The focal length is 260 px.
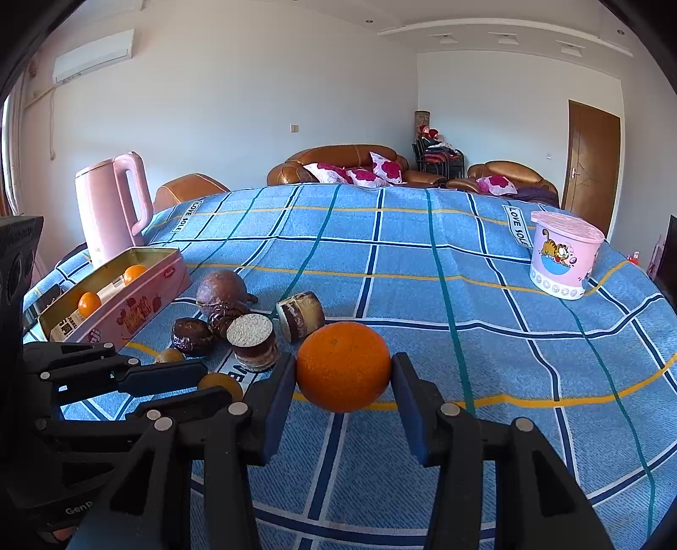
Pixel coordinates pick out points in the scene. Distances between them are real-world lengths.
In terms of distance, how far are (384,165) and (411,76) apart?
2198 mm

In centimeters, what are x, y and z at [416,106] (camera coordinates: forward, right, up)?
(347.7, 127.3, 314.4)

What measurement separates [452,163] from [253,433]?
13.290 ft

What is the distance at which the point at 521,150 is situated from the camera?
2.678 meters

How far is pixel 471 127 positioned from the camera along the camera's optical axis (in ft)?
9.999

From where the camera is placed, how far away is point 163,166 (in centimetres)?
168.1

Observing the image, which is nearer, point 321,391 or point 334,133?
point 321,391

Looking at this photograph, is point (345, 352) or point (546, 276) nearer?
point (345, 352)

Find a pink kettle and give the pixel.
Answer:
[112,207]

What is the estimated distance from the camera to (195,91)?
153.8 centimetres

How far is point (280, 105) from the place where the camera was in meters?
2.167

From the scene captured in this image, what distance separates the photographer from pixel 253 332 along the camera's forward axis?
0.548ft

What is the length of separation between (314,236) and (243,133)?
7.980 feet

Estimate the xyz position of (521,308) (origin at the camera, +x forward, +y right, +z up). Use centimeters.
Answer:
(21.6, 18.1, -1.7)

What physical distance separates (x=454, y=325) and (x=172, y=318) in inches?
10.39

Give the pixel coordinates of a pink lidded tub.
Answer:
(565, 254)

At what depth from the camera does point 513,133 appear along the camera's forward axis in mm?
2638

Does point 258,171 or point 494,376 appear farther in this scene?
point 258,171

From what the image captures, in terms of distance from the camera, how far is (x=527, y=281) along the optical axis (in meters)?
0.261
